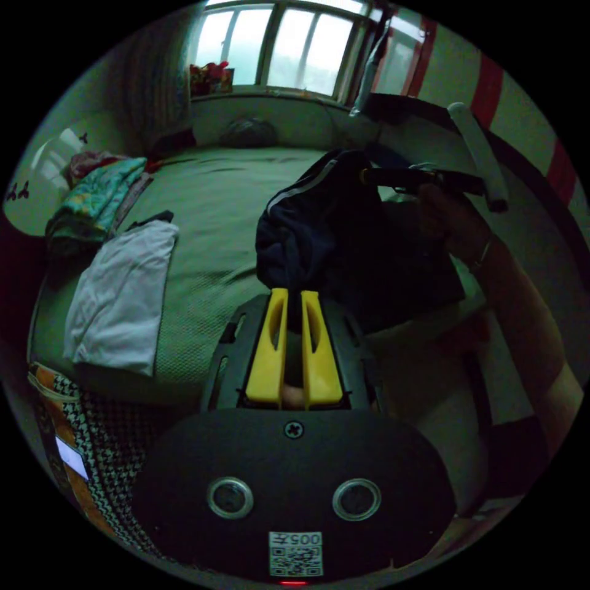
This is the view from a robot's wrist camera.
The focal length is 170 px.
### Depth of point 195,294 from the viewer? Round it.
43 centimeters

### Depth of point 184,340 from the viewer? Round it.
37 centimeters

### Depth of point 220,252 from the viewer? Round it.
50 centimeters

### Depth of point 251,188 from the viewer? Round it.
73 centimeters

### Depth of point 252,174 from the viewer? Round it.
84 centimeters

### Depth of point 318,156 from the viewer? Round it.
124 centimeters

